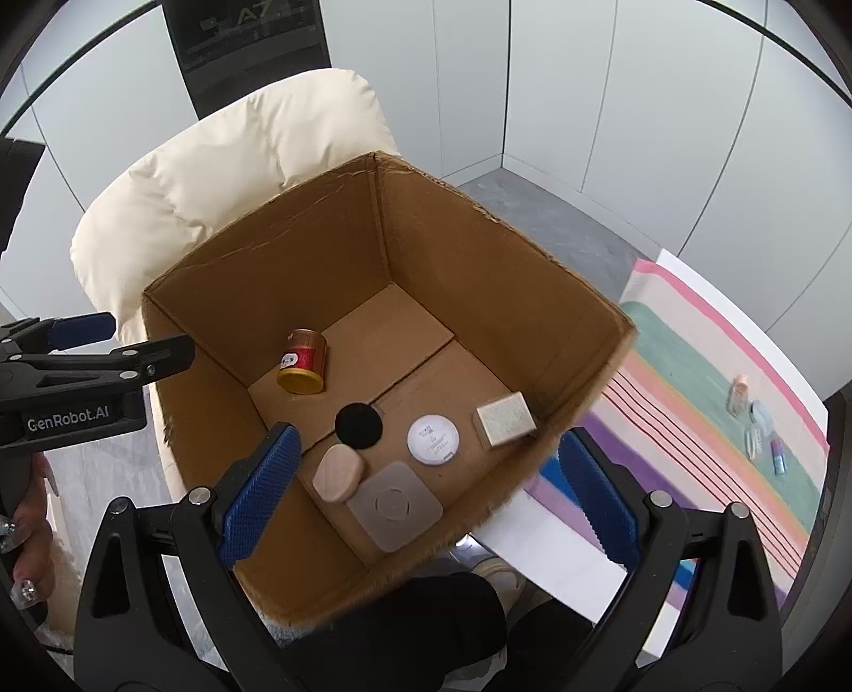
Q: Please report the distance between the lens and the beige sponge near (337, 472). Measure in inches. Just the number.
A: 12
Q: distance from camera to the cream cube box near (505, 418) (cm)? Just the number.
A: 32
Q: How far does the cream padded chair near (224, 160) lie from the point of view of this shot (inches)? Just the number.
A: 13
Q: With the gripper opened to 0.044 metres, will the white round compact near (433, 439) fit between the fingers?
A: no
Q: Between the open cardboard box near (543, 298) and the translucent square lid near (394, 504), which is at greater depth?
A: translucent square lid
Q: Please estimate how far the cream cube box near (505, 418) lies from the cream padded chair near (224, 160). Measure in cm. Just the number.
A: 48
